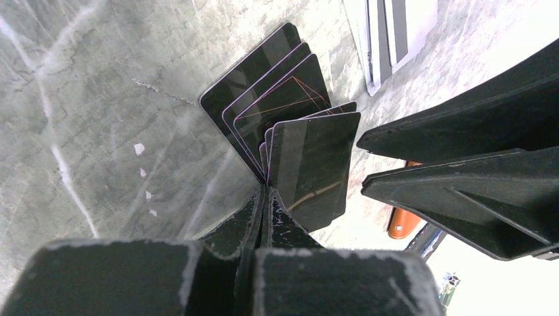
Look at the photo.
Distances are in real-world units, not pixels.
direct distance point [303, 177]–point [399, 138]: 2.2 inches
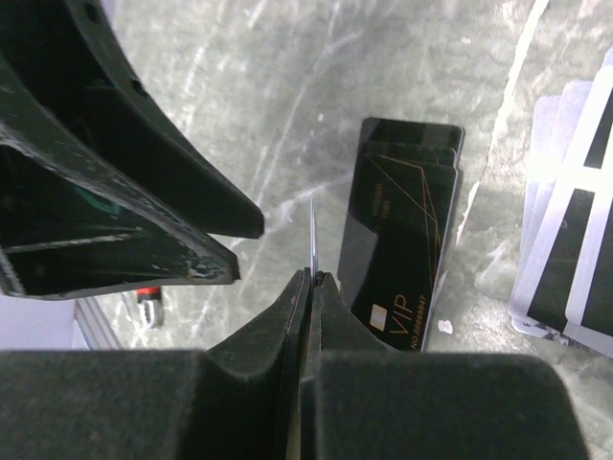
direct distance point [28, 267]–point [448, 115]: 6.9 inches
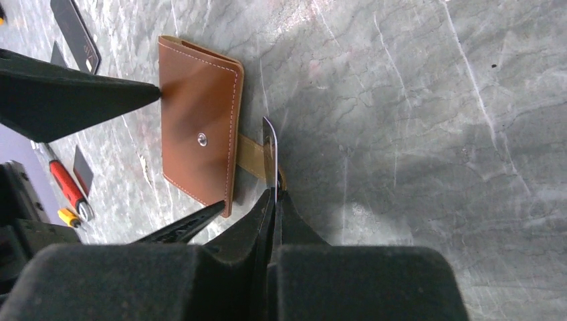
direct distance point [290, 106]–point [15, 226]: 5.3 inches
